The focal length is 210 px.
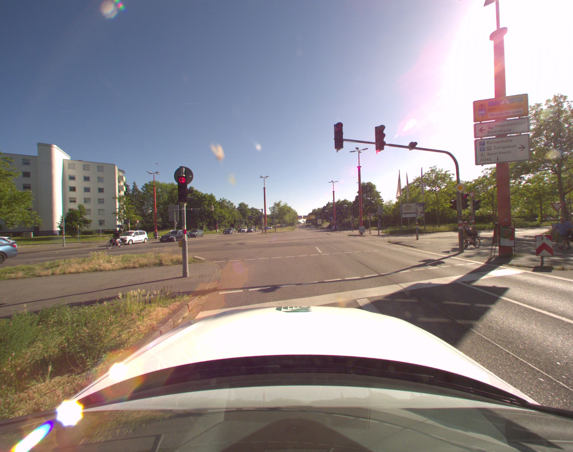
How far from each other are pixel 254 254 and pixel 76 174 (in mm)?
67009

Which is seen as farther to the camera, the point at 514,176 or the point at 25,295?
the point at 514,176

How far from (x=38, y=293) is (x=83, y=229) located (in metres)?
66.0

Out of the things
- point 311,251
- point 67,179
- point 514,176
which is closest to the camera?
point 311,251

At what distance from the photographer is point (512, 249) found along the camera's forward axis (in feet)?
39.7

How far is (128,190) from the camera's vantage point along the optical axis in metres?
79.2

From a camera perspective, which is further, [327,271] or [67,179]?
[67,179]

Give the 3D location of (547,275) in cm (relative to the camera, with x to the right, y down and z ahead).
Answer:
(728, 142, 609)

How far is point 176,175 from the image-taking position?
7.00 m

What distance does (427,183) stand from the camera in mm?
36099

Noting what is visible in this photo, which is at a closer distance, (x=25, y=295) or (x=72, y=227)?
(x=25, y=295)

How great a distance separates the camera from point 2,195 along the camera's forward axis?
32.8m

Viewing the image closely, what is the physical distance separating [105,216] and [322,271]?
69350 mm

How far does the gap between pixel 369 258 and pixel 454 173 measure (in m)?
34.9

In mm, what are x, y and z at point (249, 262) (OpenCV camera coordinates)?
(-1786, 1645, 9445)

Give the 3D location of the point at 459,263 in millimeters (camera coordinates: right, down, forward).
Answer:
(6503, 1467, 8275)

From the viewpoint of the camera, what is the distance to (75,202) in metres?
53.0

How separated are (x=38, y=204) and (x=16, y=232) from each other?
7190mm

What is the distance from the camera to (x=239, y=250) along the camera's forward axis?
1413 cm

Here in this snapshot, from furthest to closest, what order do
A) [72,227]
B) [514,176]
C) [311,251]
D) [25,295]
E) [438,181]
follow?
[72,227]
[438,181]
[514,176]
[311,251]
[25,295]

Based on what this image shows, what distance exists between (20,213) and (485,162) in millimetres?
61506

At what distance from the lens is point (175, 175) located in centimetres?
700

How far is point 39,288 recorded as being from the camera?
6037 millimetres
